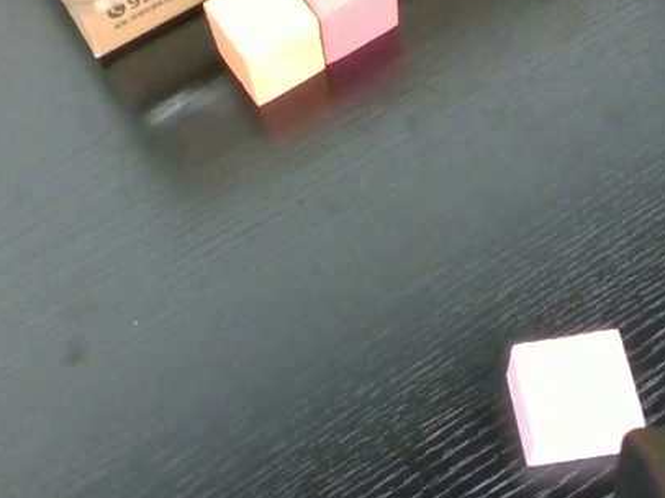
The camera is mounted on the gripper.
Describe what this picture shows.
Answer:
A dark wood-grain tabletop holds a few pale cubes, with part of a brown printed item at the top left and a dark object at the lower right edge.
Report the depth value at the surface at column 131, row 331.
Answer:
About 394 mm
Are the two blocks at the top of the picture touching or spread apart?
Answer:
Side by side, touching
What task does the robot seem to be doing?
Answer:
Picking up or arranging blocks
